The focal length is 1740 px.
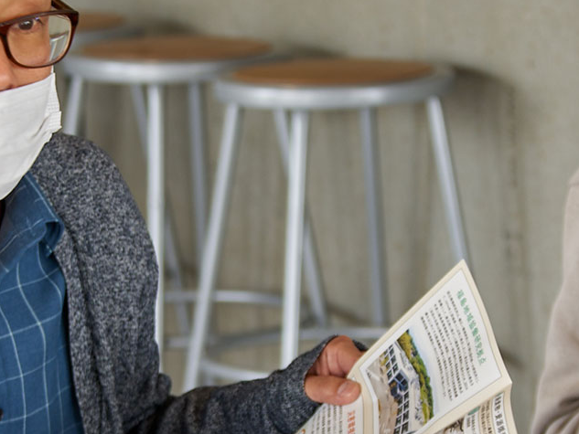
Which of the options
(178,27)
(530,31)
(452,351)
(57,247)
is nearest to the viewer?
(452,351)

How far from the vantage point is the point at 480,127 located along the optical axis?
3.62 meters

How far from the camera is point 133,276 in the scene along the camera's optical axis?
1762mm

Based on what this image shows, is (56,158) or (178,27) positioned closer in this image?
(56,158)

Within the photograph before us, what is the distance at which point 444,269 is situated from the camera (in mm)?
3746

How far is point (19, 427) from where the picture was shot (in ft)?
5.37

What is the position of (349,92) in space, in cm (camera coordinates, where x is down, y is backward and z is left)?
(-24, -332, -11)

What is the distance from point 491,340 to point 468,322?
52mm

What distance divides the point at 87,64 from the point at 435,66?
0.76m

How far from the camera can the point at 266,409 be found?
1.66 meters

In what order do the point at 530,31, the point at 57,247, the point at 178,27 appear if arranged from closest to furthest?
the point at 57,247 < the point at 530,31 < the point at 178,27

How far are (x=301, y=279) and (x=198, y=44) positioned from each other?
0.57 m

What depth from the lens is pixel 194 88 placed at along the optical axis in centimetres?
417

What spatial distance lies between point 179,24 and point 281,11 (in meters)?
0.39

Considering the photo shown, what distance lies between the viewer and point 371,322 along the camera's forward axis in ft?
12.5

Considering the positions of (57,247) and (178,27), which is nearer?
(57,247)

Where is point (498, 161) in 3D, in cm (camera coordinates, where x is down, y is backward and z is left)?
(-11, -358, -43)

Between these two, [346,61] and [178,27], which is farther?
[178,27]

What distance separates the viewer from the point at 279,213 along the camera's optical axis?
4.24m

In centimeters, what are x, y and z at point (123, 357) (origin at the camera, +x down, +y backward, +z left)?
(14, -176, 17)

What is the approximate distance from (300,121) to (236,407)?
175 cm

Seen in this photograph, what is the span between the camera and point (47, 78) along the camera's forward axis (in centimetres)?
163

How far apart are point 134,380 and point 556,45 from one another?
5.98ft
